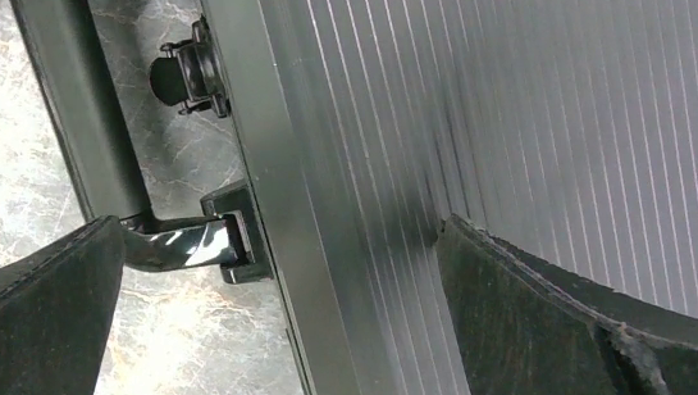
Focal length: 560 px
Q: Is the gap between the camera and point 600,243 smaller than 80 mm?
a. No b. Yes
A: a
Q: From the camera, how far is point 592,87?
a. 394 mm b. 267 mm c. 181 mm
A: c
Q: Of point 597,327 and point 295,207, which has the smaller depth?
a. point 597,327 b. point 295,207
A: a
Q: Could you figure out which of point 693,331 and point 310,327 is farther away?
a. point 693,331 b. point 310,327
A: b
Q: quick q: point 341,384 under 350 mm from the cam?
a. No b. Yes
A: b
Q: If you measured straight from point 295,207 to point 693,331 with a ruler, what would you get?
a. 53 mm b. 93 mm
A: b
